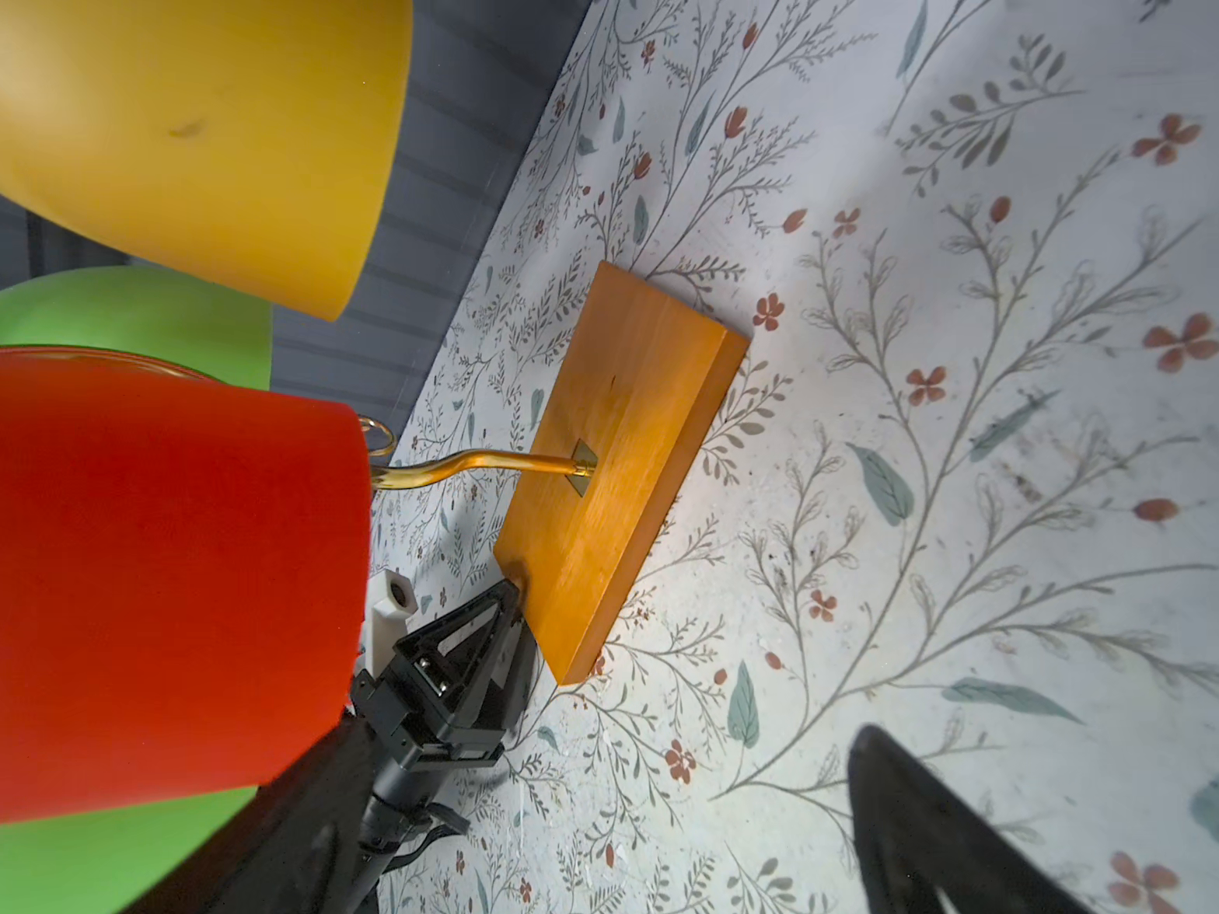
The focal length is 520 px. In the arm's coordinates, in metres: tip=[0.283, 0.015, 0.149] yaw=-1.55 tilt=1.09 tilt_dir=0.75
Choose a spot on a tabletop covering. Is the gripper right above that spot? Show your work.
Tabletop covering: pixel (1020, 535)
Where the gripper would land: (921, 679)
Error right in the picture: about 0.035 m
Error up in the picture: about 0.042 m
Picture right, in the arm's axes = (cos(yaw), sin(yaw)) = (cos(-1.55), sin(-1.55)) = (0.021, -1.000)
Picture up, in the arm's axes = (-sin(yaw), cos(yaw)) = (1.000, 0.021)
Move = error right * picture right + error up * picture up = 0.035 * (0.021, -1.000) + 0.042 * (1.000, 0.021) = (0.043, -0.034) m
Goal = tip + move = (0.283, 0.015) + (0.043, -0.034) = (0.326, -0.019) m
Length of the move = sqrt(0.043^2 + (-0.034)^2) = 0.055 m
Lined up (within 0.02 m)? 0.055 >= 0.02, so no
